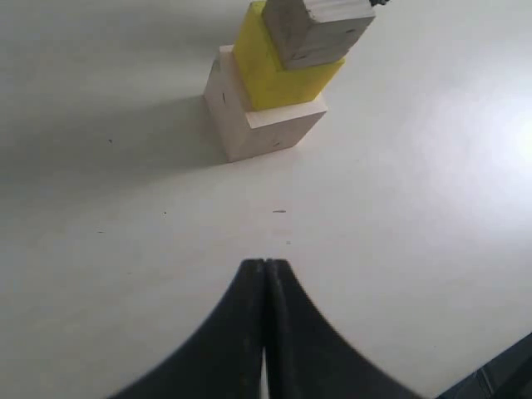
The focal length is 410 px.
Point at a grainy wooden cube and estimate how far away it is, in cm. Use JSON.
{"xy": [314, 32], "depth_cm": 25.9}
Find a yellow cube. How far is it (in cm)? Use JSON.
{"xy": [274, 86], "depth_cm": 31.4}
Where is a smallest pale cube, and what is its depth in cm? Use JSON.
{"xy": [252, 133], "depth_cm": 35.1}
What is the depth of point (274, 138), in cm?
38.6
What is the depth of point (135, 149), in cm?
38.6
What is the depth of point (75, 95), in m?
0.387
